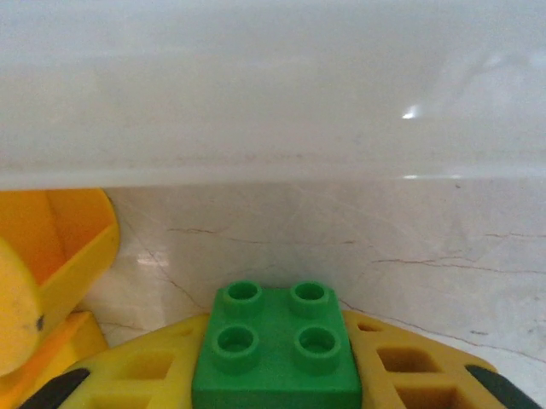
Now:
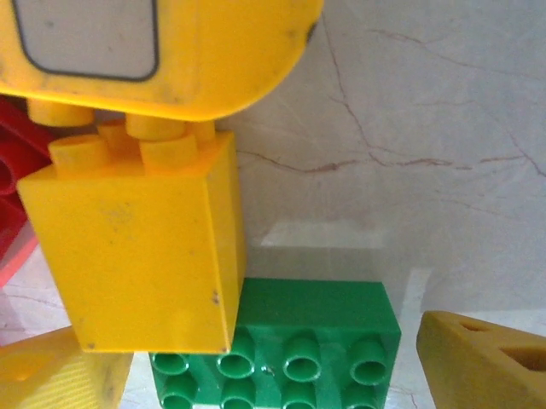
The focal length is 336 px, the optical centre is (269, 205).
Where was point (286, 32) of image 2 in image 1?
[21, 326]
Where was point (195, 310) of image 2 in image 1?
out of view
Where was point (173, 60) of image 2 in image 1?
out of view
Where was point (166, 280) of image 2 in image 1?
out of view
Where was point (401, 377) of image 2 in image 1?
out of view
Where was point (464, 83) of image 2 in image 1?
[259, 255]
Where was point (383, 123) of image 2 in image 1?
[206, 291]
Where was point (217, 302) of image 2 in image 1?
out of view
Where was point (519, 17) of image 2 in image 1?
[281, 206]
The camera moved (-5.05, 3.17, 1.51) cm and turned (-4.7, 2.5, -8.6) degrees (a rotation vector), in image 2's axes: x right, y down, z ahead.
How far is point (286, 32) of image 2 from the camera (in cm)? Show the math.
Same point in image 1: (21, 326)
Lens distortion: small
Without the rotation = (21, 326) rotated by (4.7, -2.5, 8.6) degrees = (-10, 260)
Parallax in x = -10 - 286 = -296 px
Pixels from centre = -10 - 269 = -279 px
Depth = (focal length * move right - pixels from centre * move ahead) / parallax = (336 * (-5.05) - (-279) * 1.51) / (-296) = (-1696.8 - (-421.29)) / (-296) = -1275.51 / (-296) = 4.3 cm
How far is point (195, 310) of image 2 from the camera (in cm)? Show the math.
Same point in image 1: out of view, so can't triangulate
Estimated depth: about 6.2 cm
